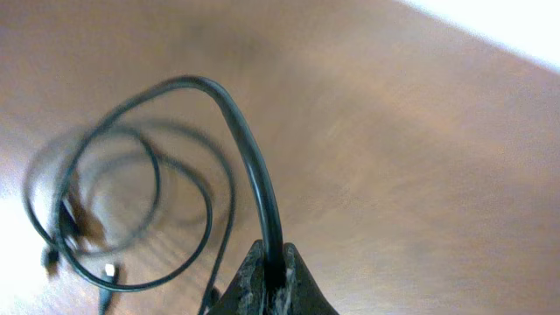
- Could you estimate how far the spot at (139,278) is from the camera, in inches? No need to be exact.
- Close to 12 in.
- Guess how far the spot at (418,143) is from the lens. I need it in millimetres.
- It's roughly 305 mm from the lens.
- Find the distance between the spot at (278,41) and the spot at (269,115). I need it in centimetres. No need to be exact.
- roughly 9 cm
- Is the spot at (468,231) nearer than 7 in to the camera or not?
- No
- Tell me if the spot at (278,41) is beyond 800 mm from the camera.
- No
